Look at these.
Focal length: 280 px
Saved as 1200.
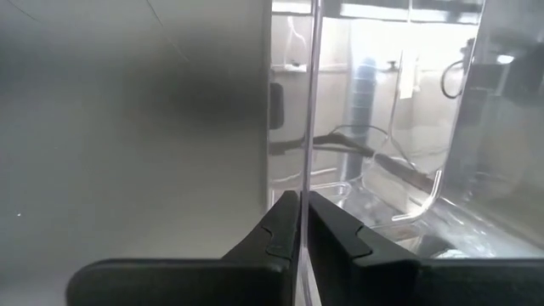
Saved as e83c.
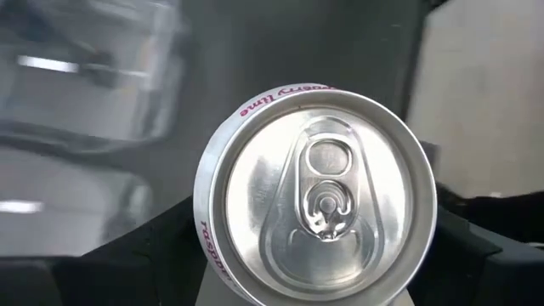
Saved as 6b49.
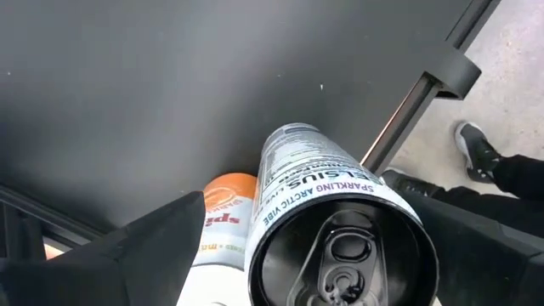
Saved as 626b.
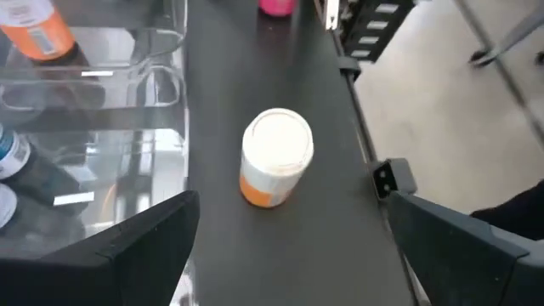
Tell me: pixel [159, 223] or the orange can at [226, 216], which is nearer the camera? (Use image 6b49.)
pixel [159, 223]
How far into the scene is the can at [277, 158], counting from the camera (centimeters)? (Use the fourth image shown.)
24.1
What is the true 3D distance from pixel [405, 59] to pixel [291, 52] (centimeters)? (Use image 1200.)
7.9
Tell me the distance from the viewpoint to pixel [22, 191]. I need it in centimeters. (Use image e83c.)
25.3
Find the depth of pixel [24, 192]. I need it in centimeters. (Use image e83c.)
25.4
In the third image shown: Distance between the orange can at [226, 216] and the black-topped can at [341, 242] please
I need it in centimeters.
8.2
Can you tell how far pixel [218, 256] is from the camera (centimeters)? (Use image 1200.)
20.2
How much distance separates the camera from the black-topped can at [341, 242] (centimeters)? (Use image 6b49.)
7.5
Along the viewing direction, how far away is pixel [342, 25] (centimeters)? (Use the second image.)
29.2
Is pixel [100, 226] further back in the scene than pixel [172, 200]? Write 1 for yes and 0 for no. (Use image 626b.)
1
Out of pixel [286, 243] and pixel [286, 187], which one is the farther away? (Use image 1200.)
pixel [286, 187]
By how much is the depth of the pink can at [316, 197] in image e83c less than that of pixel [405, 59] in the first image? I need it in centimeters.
11.6
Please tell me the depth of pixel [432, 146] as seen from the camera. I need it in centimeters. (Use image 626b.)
149.7
